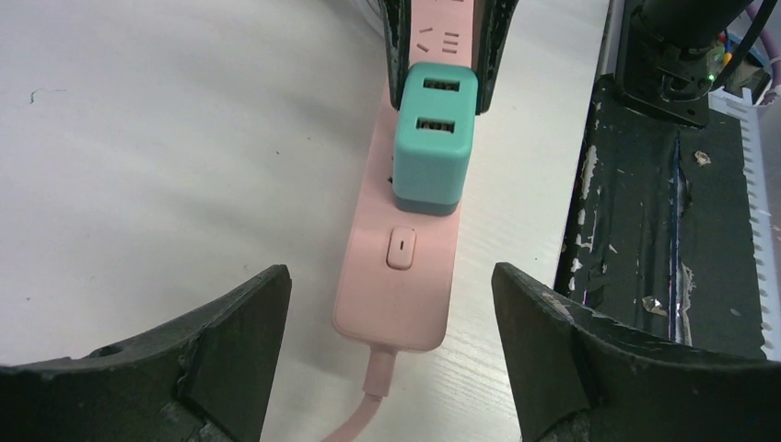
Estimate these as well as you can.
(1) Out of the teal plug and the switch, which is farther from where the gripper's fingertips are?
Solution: the teal plug
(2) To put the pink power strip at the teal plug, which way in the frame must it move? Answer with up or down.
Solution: up
